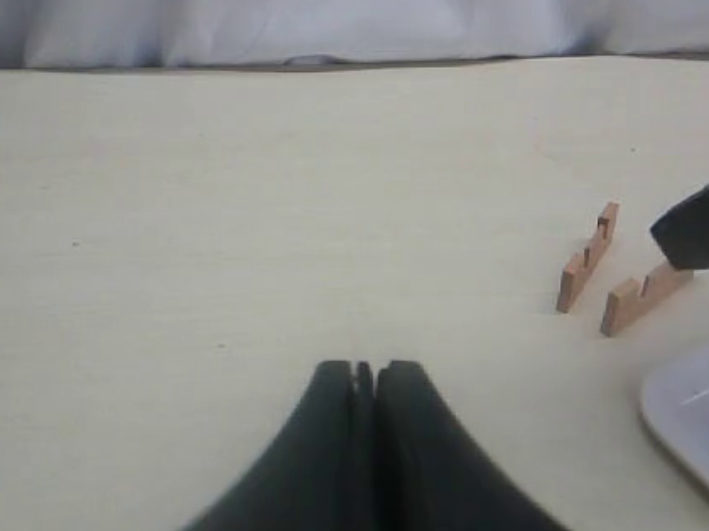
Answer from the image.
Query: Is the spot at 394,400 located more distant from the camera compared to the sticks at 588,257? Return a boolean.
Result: false
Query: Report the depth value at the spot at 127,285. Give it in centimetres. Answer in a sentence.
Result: The distance between the lens and the spot at 127,285 is 44.6 centimetres.
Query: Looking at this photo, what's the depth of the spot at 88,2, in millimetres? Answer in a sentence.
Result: From the lens, the spot at 88,2 is about 636 millimetres away.
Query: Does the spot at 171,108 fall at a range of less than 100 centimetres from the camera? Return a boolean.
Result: true
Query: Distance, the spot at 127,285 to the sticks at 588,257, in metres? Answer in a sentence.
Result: The direct distance between the spot at 127,285 and the sticks at 588,257 works out to 0.244 metres.
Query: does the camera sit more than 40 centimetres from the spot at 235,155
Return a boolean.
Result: true
